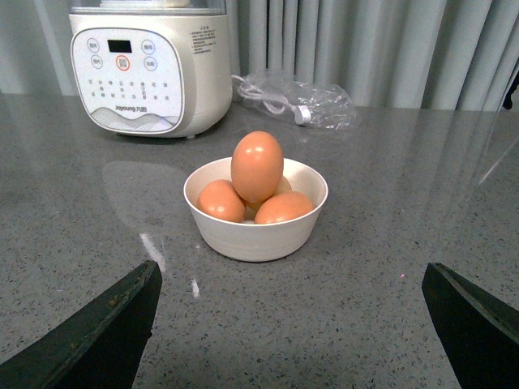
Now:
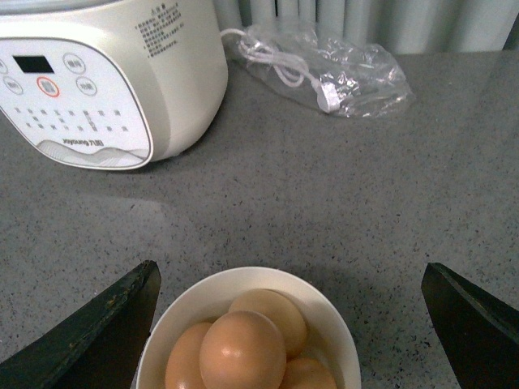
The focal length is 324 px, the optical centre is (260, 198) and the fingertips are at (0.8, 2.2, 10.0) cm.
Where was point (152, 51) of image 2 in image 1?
[196, 50]
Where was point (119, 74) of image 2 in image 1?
[175, 57]
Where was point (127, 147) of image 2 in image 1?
[163, 114]
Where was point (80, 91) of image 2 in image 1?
[145, 66]
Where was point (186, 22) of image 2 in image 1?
[216, 43]
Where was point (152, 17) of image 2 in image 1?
[200, 30]
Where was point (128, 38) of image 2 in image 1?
[185, 38]
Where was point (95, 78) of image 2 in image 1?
[158, 58]
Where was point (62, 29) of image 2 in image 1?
[148, 24]
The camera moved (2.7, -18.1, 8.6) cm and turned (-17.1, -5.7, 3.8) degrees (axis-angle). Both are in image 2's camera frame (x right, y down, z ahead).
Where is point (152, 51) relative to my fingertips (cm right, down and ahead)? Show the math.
Same point in image 1: (196, 50)
Lens distortion: small
With the camera's turn undone = (196, 50) rotated by (17.1, 5.7, -3.8) degrees = (204, -81)
Parallax in y = -81 - 51 = -132 px
Pixels from centre = -81 - 198 = -279 px
Depth = (focal length * move down - pixels from centre * move ahead) / parallax = (324 * (-18.1) - (-279) * 8.6) / (-132) = (-5864.4 - (-2399.4)) / (-132) = -3465 / (-132) = 26.2 cm
Right of the camera ≈ -8.9 cm
Down from the camera ≈ -12.0 cm
From the fingertips = (right, down, depth) - fingertips = (-8.9, -12.0, 26.2) - (0.8, 2.2, 10.0) = (-9.7, -14.2, 16.2) cm
Would closing now pinch that exact spot? no
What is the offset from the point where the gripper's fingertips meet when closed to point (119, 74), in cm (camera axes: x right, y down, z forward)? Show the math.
Same point in image 1: (175, 57)
Lens distortion: small
With the camera's turn undone = (175, 57) rotated by (17.1, 5.7, -3.8) degrees = (181, -67)
Parallax in y = -67 - 74 = -141 px
Pixels from centre = -67 - 198 = -265 px
Depth = (focal length * move down - pixels from centre * move ahead) / parallax = (324 * (-18.1) - (-265) * 8.6) / (-141) = (-5864.4 - (-2279)) / (-141) = -3585.4 / (-141) = 25.4 cm
Right of the camera ≈ -11.2 cm
Down from the camera ≈ -9.8 cm
From the fingertips = (right, down, depth) - fingertips = (-11.2, -9.8, 25.4) - (0.8, 2.2, 10.0) = (-12.0, -12.0, 15.4) cm
Would closing now pinch that exact spot? no
